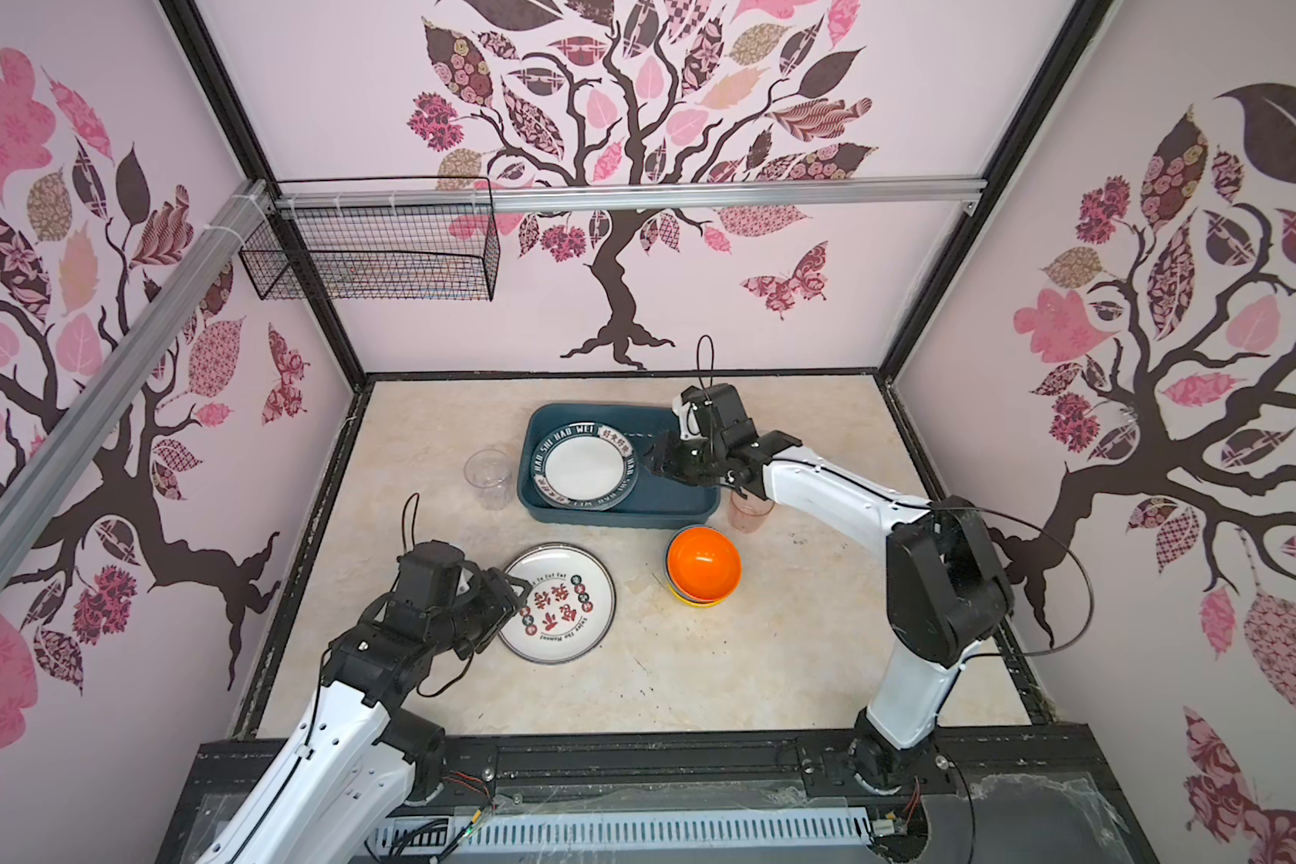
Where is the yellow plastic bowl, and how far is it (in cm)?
(693, 603), 85.0 cm
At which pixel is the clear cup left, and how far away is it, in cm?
(489, 469), 104.7 cm
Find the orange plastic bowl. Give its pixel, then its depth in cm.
(703, 564), 86.7 cm
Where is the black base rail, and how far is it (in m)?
(1057, 795), 0.738 m
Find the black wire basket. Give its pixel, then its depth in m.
(288, 256), 0.996 m
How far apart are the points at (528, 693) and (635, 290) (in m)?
0.761
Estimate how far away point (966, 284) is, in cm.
103.2
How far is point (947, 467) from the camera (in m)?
1.124
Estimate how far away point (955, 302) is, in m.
1.065
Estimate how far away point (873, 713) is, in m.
0.658
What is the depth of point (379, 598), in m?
0.599
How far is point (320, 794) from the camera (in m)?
0.475
